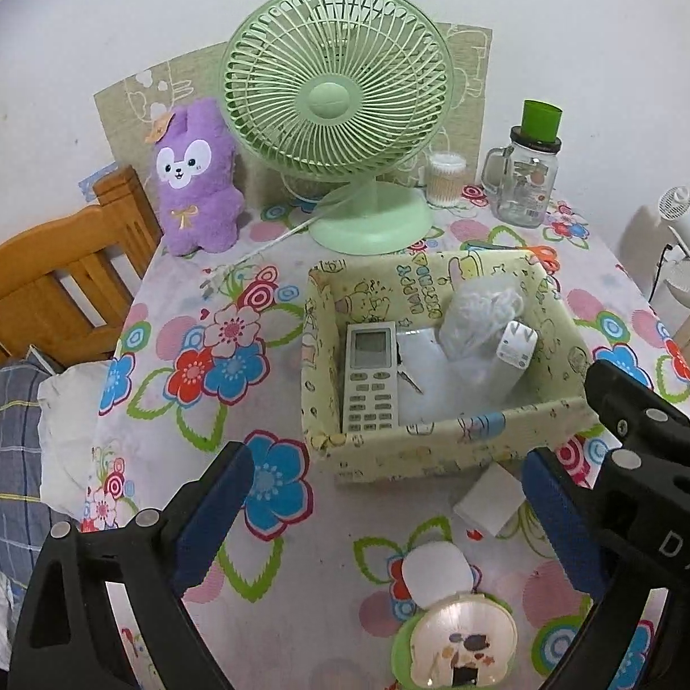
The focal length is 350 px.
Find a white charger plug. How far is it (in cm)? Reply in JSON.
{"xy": [518, 346], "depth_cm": 26.7}
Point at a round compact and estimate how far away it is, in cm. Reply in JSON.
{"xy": [464, 642], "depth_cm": 16.9}
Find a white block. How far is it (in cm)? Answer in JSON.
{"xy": [490, 505], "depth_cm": 22.9}
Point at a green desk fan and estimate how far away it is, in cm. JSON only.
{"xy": [339, 116], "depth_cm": 25.1}
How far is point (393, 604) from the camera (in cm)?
20.8
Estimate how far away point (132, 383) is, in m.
0.32
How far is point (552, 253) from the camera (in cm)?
43.5
